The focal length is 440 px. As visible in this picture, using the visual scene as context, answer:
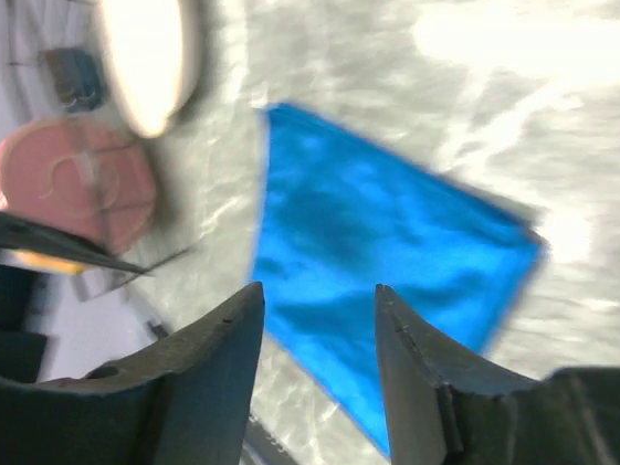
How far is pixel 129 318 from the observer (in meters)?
0.989

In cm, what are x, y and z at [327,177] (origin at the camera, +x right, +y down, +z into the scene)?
(1.4, -4.4, 34.7)

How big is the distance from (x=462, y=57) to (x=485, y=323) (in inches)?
6.08

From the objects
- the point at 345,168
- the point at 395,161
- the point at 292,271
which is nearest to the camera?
the point at 395,161

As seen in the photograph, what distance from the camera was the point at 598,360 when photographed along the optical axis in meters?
0.218

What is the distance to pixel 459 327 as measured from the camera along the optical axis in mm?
273

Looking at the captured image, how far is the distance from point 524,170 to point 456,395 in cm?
20.3

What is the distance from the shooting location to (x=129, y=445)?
0.057 m

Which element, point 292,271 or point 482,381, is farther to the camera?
point 292,271

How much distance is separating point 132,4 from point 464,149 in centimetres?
44.2

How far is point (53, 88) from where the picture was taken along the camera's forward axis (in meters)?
0.583

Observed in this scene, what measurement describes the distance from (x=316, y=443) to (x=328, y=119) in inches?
13.75

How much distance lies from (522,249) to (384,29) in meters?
0.159

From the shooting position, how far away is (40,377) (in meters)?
0.326

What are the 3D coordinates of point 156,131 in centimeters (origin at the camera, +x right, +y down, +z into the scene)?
(-17.4, -11.4, 50.2)

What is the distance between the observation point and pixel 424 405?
6.7cm

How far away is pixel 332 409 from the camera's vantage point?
432mm

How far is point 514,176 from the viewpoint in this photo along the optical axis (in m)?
0.230

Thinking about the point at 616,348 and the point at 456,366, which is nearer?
the point at 456,366

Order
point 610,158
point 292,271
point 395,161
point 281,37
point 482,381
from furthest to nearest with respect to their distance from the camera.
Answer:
point 292,271 > point 281,37 > point 395,161 > point 610,158 > point 482,381

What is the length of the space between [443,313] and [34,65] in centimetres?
77.2

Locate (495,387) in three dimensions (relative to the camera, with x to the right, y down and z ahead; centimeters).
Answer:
(2.8, 2.3, 6.3)

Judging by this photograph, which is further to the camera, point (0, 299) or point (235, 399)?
point (0, 299)
